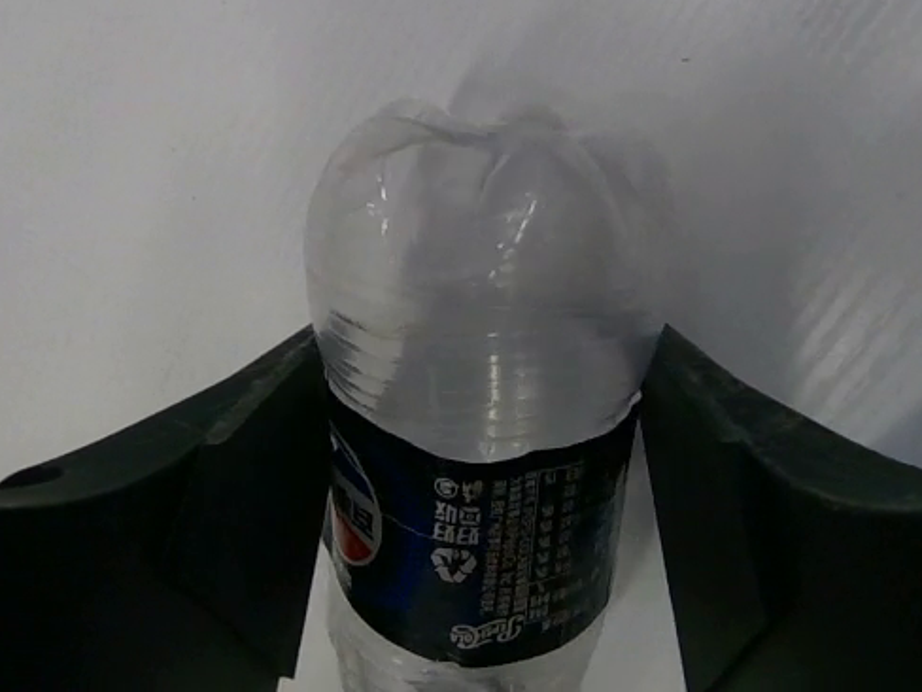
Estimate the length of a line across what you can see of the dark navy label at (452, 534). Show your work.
Physical size ≈ 5.2 cm
Opposite edges: (332, 528), (617, 543)
Apparent size = √((617 − 332)² + (543 − 528)²) = 285 px
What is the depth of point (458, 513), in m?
0.115
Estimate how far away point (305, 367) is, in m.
0.115
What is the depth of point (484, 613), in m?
0.121
